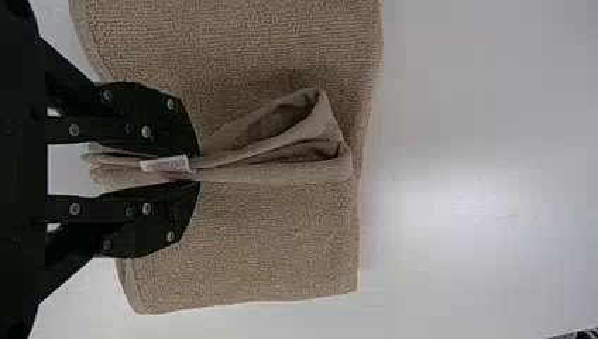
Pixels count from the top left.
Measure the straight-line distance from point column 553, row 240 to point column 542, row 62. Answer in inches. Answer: approx. 7.6 inches
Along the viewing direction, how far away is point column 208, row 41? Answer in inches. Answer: approx. 7.5 inches
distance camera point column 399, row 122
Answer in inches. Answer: approx. 9.4 inches
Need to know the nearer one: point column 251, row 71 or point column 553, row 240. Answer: point column 251, row 71
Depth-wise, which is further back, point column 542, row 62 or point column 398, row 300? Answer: point column 398, row 300
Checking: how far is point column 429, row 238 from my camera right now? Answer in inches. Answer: approx. 11.6 inches
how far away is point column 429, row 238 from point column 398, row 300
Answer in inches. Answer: approx. 3.3 inches
